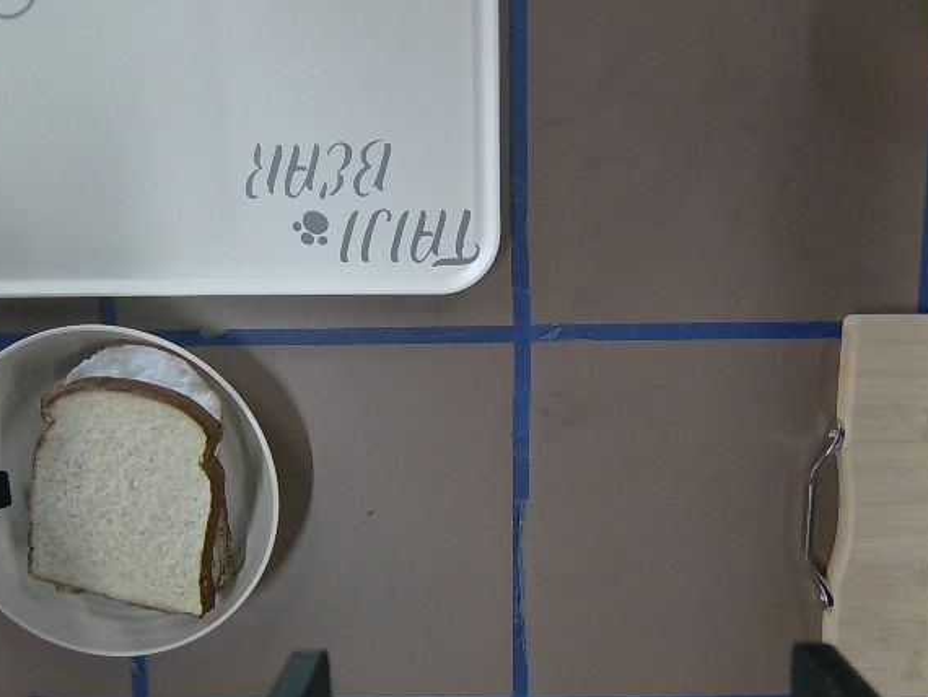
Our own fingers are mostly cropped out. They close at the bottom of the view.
**So is the plate near (x=82, y=622) closer to the fingertips, or the bread near (x=129, y=525)?**
The bread

